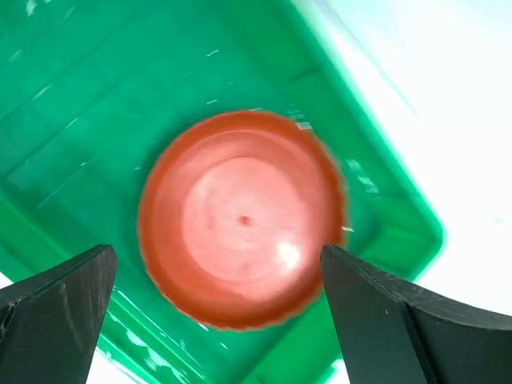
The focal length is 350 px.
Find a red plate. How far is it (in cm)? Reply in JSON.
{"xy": [242, 202], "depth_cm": 28.7}
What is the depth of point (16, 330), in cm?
8.2
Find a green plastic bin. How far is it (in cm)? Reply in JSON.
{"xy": [70, 89], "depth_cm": 24.7}
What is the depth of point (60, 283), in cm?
10.2
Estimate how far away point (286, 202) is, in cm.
29.8
